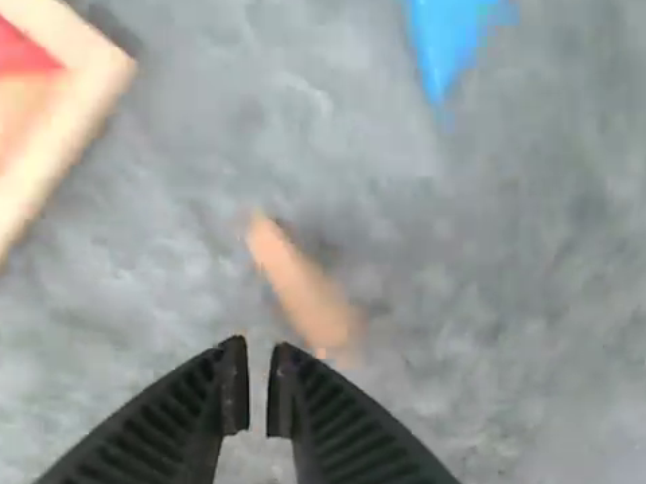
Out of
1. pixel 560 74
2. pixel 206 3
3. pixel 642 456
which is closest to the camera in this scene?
pixel 206 3

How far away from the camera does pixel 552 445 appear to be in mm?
192

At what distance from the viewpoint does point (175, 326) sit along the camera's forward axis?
159 mm

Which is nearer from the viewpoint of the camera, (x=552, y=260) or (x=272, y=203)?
(x=272, y=203)

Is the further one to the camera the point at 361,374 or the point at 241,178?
the point at 361,374

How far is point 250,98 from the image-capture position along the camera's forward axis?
14.9 cm

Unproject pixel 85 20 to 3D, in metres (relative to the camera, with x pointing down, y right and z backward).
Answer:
(-0.049, -0.052, -0.133)

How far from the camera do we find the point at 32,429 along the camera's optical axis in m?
0.158

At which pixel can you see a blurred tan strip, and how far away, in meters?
[303,288], 0.162 meters

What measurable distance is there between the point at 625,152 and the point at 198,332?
12.6 centimetres

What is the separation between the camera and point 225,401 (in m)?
0.115

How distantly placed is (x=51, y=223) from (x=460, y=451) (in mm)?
135

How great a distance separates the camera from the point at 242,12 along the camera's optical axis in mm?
144

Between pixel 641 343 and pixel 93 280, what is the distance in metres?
0.161

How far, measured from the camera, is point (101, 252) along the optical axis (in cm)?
15.1

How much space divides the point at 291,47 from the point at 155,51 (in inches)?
1.26

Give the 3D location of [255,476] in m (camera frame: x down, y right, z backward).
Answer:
(0.069, -0.020, -0.175)

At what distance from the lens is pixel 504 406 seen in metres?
0.185
